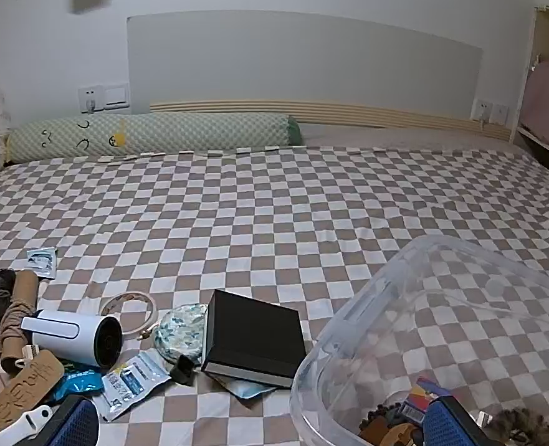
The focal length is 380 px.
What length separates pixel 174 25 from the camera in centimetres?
102.7

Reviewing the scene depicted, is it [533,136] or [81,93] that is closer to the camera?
[81,93]

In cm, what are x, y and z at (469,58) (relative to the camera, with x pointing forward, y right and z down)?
(115.8, 68.3, -61.3)

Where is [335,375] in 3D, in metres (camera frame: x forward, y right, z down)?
(0.227, 0.039, 0.095)

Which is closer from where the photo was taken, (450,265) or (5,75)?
(450,265)

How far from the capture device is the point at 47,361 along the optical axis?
38.8 centimetres

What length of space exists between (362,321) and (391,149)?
3.197ft

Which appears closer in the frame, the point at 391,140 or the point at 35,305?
the point at 35,305

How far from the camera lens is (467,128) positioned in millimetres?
1283

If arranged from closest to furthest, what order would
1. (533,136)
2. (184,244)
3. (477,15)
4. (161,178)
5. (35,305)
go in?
(35,305) < (184,244) < (161,178) < (477,15) < (533,136)

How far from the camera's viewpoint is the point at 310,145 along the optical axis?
113.8cm

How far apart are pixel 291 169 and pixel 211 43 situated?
479mm

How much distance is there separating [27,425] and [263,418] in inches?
11.28

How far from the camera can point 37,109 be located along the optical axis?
1079 mm

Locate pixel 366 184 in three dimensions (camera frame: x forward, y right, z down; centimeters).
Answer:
(92.2, 22.2, -9.9)

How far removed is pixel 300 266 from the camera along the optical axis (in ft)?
2.10

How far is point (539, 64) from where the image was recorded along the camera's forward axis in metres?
1.12

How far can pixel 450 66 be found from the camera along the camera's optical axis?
117.5cm

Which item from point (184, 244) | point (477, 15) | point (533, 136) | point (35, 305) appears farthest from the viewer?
point (533, 136)

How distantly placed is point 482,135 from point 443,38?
0.40 meters

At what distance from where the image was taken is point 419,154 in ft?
3.67

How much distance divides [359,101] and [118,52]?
780 millimetres

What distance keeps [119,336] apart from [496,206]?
89.2 centimetres
